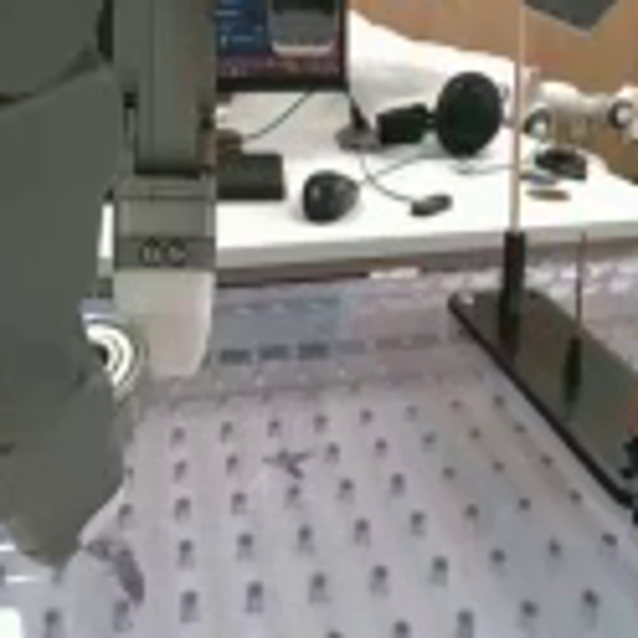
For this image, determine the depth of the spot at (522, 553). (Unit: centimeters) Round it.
around 29 centimeters
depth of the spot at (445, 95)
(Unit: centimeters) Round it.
around 111 centimeters
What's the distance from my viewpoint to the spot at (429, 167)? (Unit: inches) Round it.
around 42 inches
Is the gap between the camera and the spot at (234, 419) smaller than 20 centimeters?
nope
